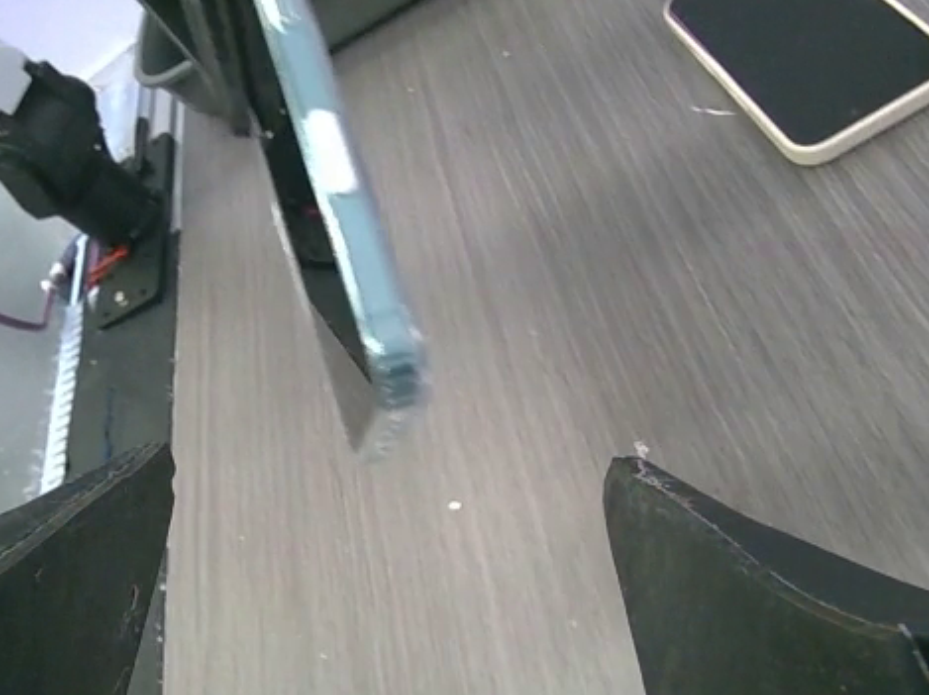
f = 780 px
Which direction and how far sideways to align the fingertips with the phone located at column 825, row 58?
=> 202 millimetres to the right
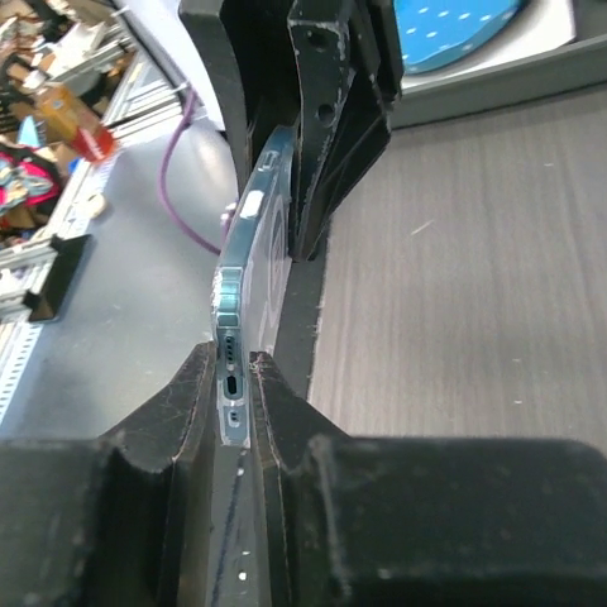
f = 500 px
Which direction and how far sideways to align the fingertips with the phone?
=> 6 millimetres to the right
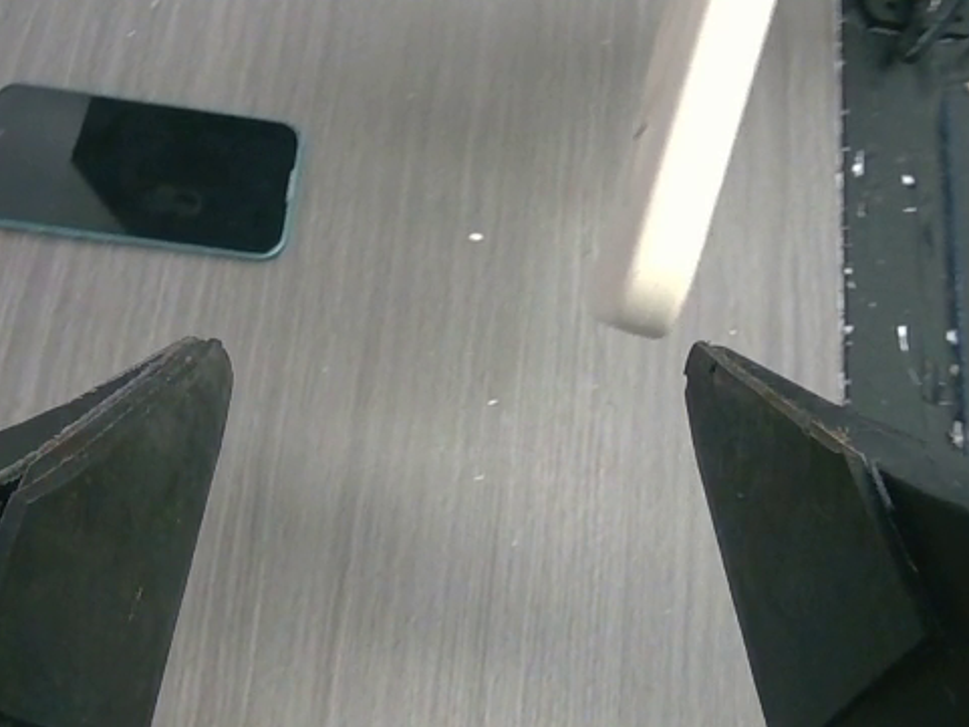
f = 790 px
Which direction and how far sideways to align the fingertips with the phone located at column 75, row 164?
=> 182 millimetres to the left
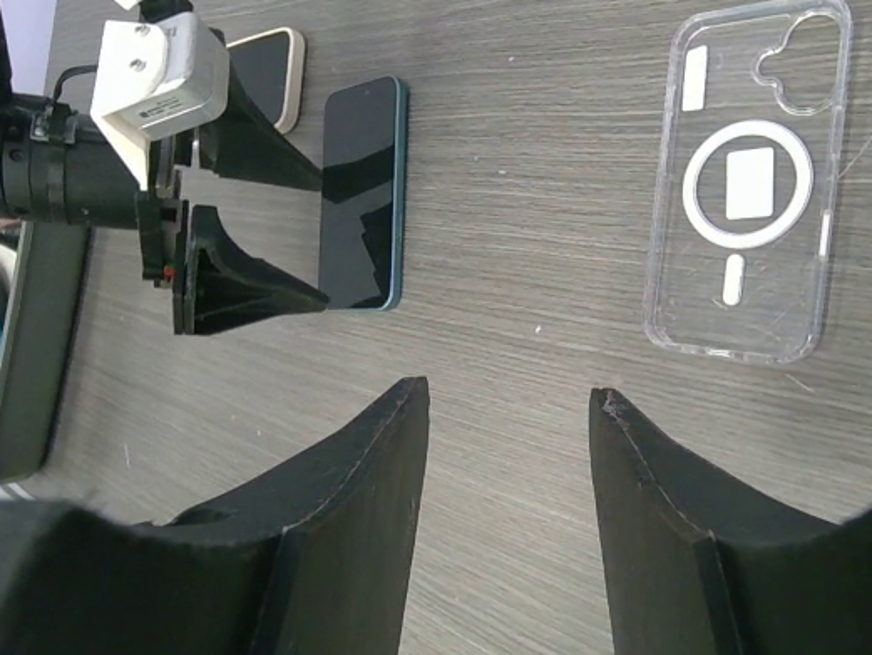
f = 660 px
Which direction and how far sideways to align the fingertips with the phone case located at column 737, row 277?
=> 98 millimetres to the right
